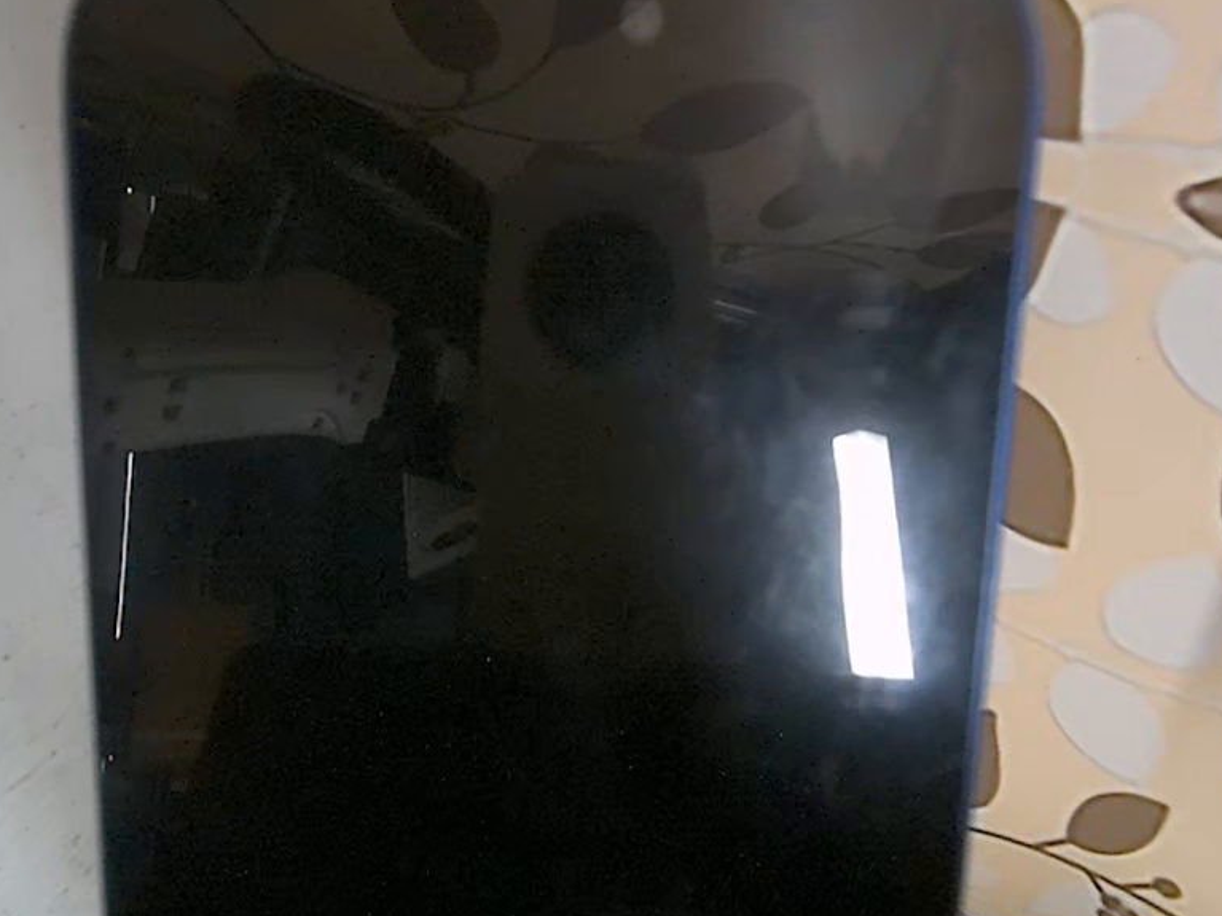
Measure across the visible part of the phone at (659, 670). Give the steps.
Actual size ≈ 7.0 cm
Edge pixels: (96, 670), (979, 670)
Apparent size = 979 - 96 = 883 px
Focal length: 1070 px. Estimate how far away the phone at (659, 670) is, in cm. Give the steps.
Distance = focal length · actual size / apparent size = 1070 · 7.0 / 883 = 8.5 cm
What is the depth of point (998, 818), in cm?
79.2
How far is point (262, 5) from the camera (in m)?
0.07
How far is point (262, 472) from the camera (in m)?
0.08
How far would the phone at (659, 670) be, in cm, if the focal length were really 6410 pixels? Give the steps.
Distance = focal length · actual size / apparent size = 6410 · 7.0 / 883 = 50.8 cm
